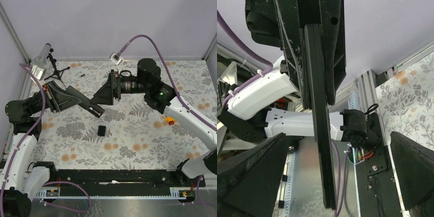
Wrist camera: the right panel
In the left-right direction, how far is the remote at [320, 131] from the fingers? Best guess: 0.014 m left.
